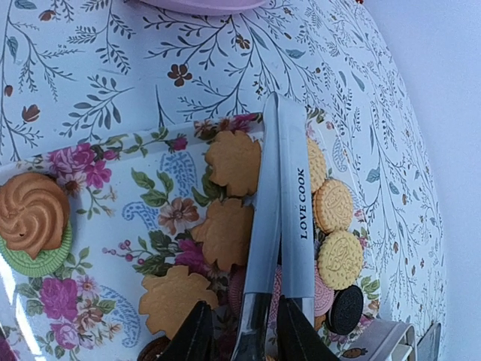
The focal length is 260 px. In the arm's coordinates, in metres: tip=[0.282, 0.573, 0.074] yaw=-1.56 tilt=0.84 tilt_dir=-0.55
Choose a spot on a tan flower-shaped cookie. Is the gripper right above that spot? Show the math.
Tan flower-shaped cookie: pixel (173, 295)
Spot straight below the gripper: (203, 292)
Gap right in the picture ≈ -0.017 m
Gap up in the picture ≈ 0.000 m
Picture right, in the arm's axes = (cos(yaw), sin(yaw)) = (cos(-1.56), sin(-1.56)) = (0.011, -1.000)
Picture up, in the arm's axes = (-sin(yaw), cos(yaw)) = (1.000, 0.011)
Move = gap right · picture right + gap up · picture up = -0.017 · (0.011, -1.000) + 0.000 · (1.000, 0.011) = (0.000, 0.017) m
New position = tip + move = (0.282, 0.573) + (0.000, 0.017) = (0.282, 0.590) m
Distance to move = √(0.000² + 0.017²) = 0.017 m
Lined up (within 0.02 m)? 0.017 < 0.02, so yes
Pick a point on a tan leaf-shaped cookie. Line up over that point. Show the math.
Tan leaf-shaped cookie: pixel (224, 233)
Spot straight below the gripper: (203, 292)
Gap right in the picture ≈ 0.013 m
Gap up in the picture ≈ 0.034 m
Picture right, in the arm's axes = (cos(yaw), sin(yaw)) = (cos(-1.56), sin(-1.56)) = (0.011, -1.000)
Picture up, in the arm's axes = (-sin(yaw), cos(yaw)) = (1.000, 0.011)
Move = gap right · picture right + gap up · picture up = 0.013 · (0.011, -1.000) + 0.034 · (1.000, 0.011) = (0.034, -0.013) m
New position = tip + move = (0.282, 0.573) + (0.034, -0.013) = (0.316, 0.560) m
Distance to move = √(0.034² + (-0.013)²) = 0.036 m
Lined up before the move (within 0.02 m)? 0.036 ≥ 0.02, so no
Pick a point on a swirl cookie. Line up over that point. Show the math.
Swirl cookie: pixel (340, 261)
Spot straight below the gripper: (203, 292)
Gap right in the picture ≈ 0.110 m
Gap up in the picture ≈ 0.009 m
Picture right, in the arm's axes = (cos(yaw), sin(yaw)) = (cos(-1.56), sin(-1.56)) = (0.011, -1.000)
Picture up, in the arm's axes = (-sin(yaw), cos(yaw)) = (1.000, 0.011)
Move = gap right · picture right + gap up · picture up = 0.110 · (0.011, -1.000) + 0.009 · (1.000, 0.011) = (0.010, -0.110) m
New position = tip + move = (0.282, 0.573) + (0.010, -0.110) = (0.292, 0.463) m
Distance to move = √(0.010² + (-0.110)²) = 0.110 m
Lined up before the move (within 0.02 m)? 0.110 ≥ 0.02, so no
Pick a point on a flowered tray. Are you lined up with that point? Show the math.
Flowered tray: pixel (139, 188)
Spot straight below the gripper: (203, 292)
Gap right in the picture ≈ -0.033 m
Gap up in the picture ≈ 0.058 m
Picture right, in the arm's axes = (cos(yaw), sin(yaw)) = (cos(-1.56), sin(-1.56)) = (0.011, -1.000)
Picture up, in the arm's axes = (-sin(yaw), cos(yaw)) = (1.000, 0.011)
Move = gap right · picture right + gap up · picture up = -0.033 · (0.011, -1.000) + 0.058 · (1.000, 0.011) = (0.058, 0.034) m
New position = tip + move = (0.282, 0.573) + (0.058, 0.034) = (0.340, 0.607) m
Distance to move = √(0.058² + 0.034²) = 0.067 m
Lined up (within 0.02 m)? 0.067 ≥ 0.02, so no
